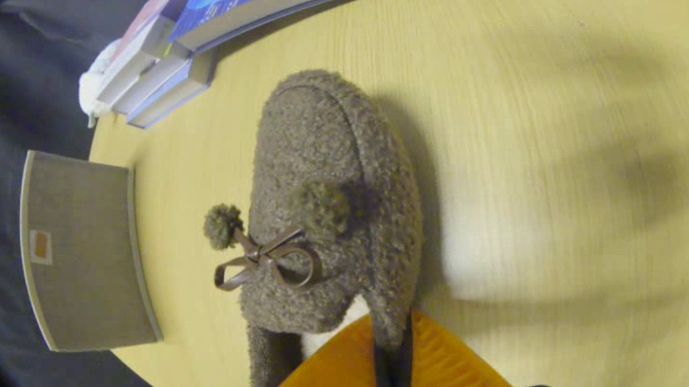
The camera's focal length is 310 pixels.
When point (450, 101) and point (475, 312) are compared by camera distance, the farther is point (450, 101).
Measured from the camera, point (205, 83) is 0.311 metres away.
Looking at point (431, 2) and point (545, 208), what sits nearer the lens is point (545, 208).
